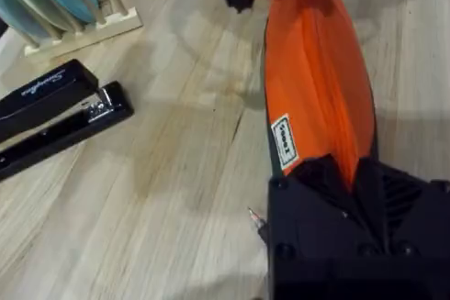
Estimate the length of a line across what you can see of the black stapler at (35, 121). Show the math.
Real span ≈ 6.6 cm
Edge pixels: (19, 88), (52, 154)
Apparent span = √((52 - 19)² + (154 - 88)²) = 74 px
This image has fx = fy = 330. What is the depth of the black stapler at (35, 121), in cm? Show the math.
Depth = focal length · real span / apparent span = 330 · 6.6 / 74 = 29.4 cm
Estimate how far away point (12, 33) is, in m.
0.398
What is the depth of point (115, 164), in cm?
29.9
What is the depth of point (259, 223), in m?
0.259
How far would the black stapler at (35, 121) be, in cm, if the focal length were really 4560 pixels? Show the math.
Depth = focal length · real span / apparent span = 4560 · 6.6 / 74 = 406.7 cm
